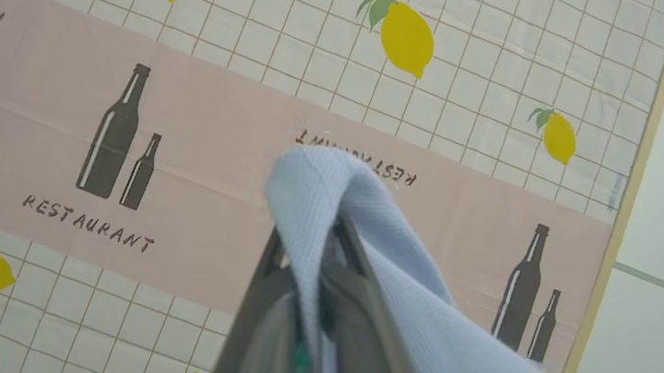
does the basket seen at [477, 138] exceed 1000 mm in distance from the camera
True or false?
not in the image
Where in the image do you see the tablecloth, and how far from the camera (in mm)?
[18, 116], 521 mm
